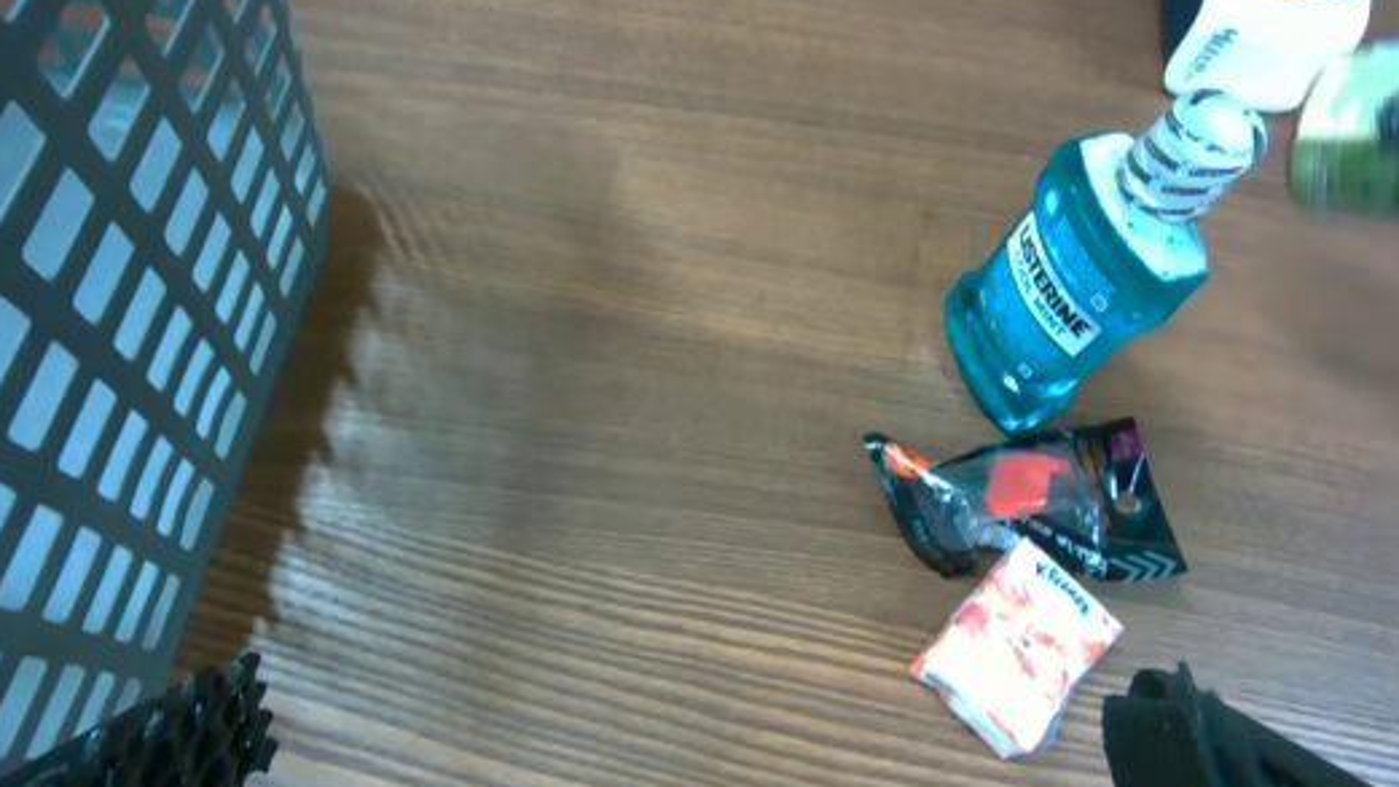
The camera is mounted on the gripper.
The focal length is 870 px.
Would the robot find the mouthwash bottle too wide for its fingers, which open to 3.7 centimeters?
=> Yes
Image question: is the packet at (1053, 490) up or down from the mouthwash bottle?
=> Down
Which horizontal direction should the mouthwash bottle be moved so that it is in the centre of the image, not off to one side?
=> Left
